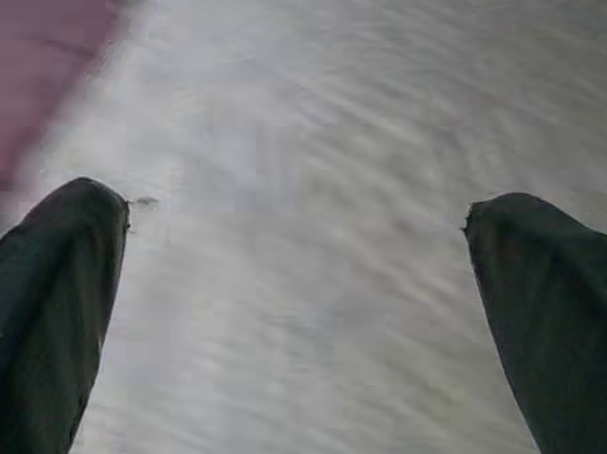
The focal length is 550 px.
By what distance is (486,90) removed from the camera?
77.5 cm

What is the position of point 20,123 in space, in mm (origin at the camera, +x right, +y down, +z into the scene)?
(-321, -117, 589)

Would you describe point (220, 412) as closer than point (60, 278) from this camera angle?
No

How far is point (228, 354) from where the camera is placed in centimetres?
44.5

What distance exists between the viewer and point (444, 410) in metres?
0.435

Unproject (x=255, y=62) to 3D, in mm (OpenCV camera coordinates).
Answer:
(-69, -238, 772)

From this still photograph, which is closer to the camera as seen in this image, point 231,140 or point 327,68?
point 231,140

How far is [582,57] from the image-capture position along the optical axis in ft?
2.877

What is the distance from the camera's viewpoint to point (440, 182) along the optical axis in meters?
0.622

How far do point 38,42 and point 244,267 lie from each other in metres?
0.485

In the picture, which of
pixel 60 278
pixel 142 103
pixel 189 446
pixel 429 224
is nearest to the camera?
pixel 60 278

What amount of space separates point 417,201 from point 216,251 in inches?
8.84

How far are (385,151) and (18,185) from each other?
0.412m

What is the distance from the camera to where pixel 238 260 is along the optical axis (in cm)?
51.4

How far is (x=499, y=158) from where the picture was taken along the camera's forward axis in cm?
66.5

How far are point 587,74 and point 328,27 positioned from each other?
0.396 meters

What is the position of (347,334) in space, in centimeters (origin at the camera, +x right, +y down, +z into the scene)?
(3.6, 9.0, 47.1)

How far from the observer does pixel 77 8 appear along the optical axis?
0.793 metres

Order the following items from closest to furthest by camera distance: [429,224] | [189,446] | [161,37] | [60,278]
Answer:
[60,278]
[189,446]
[429,224]
[161,37]

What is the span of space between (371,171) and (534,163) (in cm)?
20.1

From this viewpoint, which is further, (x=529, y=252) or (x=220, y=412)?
(x=220, y=412)

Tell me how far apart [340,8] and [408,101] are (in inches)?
11.09

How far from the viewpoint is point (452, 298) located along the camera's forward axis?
51.0 cm
